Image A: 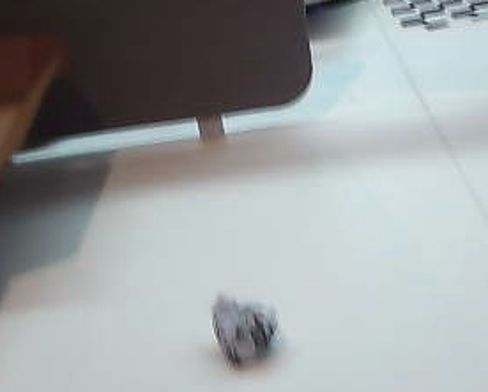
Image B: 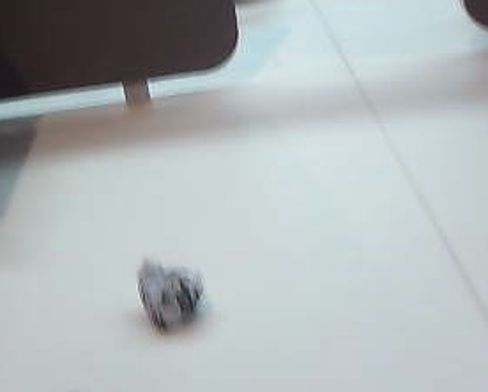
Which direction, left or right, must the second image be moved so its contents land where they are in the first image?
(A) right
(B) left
A
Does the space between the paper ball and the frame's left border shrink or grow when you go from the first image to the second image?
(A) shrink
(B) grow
A
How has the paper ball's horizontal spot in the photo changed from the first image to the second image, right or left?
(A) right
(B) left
B
